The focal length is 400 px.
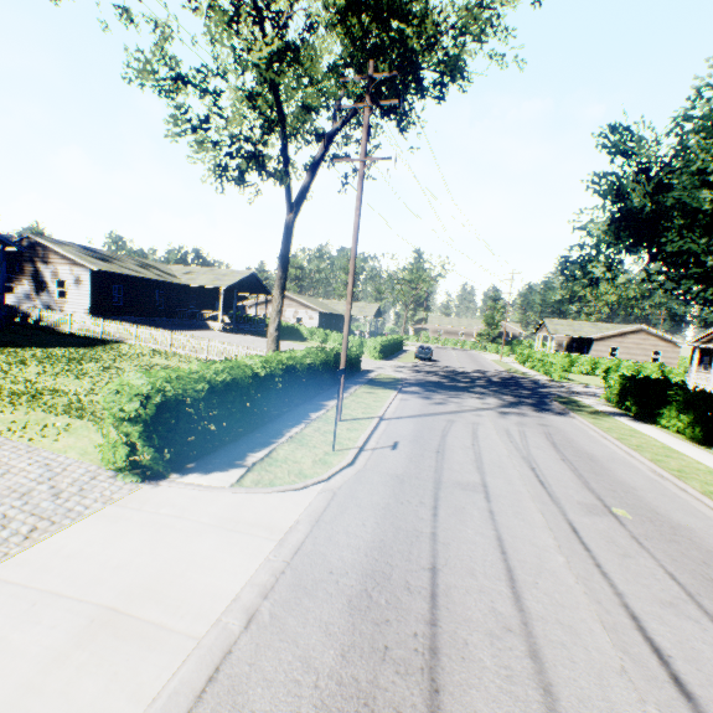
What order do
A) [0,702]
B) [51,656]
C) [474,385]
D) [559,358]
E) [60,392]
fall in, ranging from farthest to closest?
[559,358], [474,385], [60,392], [51,656], [0,702]

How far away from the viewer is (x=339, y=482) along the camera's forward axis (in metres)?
8.97

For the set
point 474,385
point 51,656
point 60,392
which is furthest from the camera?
point 474,385

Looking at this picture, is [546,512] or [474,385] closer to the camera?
[546,512]

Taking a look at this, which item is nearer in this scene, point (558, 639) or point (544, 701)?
point (544, 701)

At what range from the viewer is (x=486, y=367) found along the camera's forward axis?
43720 mm

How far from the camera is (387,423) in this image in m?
15.0

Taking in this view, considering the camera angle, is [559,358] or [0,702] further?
[559,358]

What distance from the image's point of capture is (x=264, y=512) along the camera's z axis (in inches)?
284

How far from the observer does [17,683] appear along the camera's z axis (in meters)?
3.51

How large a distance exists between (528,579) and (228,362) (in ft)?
31.1

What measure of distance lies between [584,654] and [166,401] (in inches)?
321

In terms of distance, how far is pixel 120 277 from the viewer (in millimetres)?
31724

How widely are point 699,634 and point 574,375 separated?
146ft

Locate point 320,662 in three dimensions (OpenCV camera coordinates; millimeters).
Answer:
(-392, 3317, 4191)

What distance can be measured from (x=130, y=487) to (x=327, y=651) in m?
5.37

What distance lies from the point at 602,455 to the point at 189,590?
1352cm

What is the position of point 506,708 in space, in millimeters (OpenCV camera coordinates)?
(1498, 3535, 3931)

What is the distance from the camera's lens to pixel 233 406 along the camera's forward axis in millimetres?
10813

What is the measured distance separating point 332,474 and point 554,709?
19.5 feet

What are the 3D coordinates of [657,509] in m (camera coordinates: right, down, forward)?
(7.11, 3.63, 9.51)

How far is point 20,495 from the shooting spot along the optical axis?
22.1 ft

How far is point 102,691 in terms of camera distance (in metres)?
3.57
